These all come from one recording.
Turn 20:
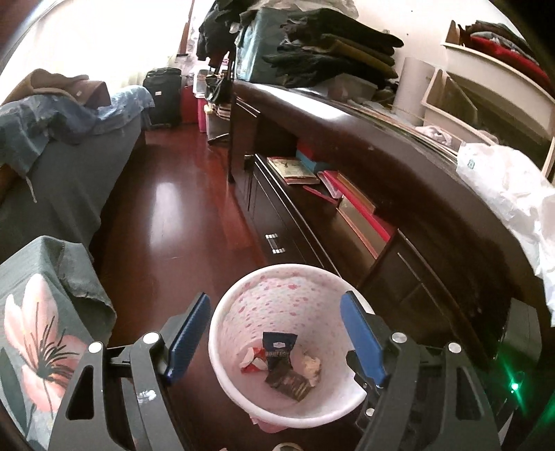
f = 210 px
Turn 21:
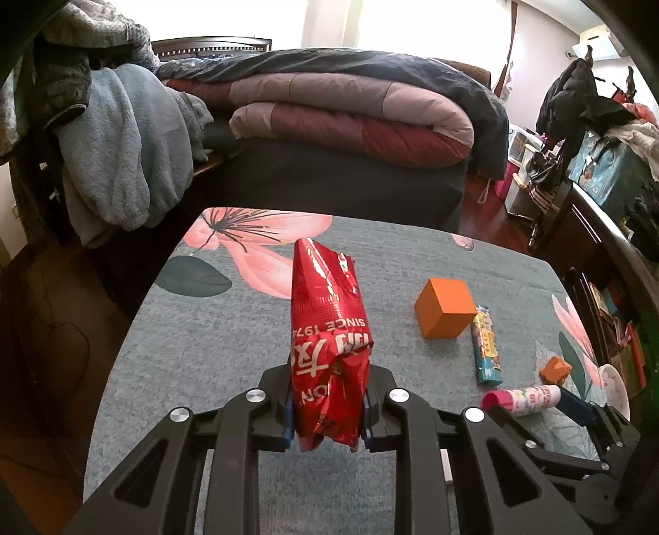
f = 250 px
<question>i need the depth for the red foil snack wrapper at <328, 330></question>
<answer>75 millimeters.</answer>
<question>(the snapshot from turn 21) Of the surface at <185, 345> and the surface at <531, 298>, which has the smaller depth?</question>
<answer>The surface at <185, 345>.</answer>
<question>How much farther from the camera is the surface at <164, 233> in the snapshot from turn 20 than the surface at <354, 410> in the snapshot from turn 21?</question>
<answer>841 millimeters.</answer>
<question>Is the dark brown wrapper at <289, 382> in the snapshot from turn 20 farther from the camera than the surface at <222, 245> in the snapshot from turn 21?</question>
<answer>Yes.</answer>
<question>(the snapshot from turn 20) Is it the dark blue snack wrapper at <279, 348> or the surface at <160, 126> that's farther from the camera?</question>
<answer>The surface at <160, 126>.</answer>
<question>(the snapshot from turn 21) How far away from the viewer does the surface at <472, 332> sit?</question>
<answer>195 millimeters.</answer>
